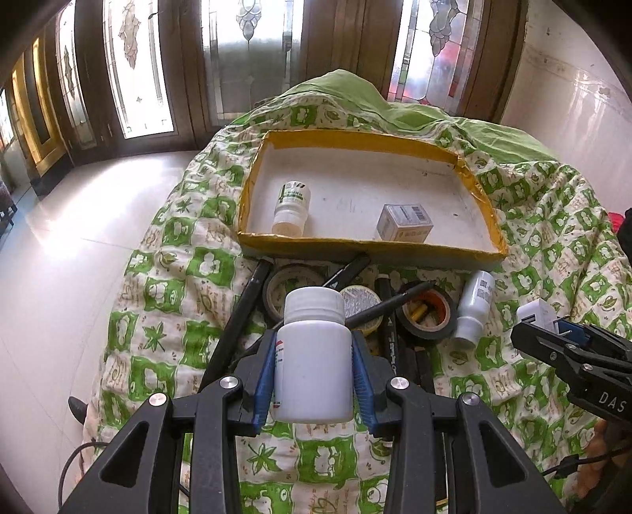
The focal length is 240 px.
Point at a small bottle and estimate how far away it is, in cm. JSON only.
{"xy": [312, 363], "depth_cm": 9.1}
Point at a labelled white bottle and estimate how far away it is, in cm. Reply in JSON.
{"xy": [474, 304], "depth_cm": 18.5}
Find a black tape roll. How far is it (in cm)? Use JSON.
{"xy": [435, 297], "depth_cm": 20.5}
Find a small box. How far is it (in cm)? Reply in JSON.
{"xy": [400, 222], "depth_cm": 22.1}
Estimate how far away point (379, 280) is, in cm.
21.0
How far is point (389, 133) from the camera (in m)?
0.385
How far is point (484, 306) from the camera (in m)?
0.182
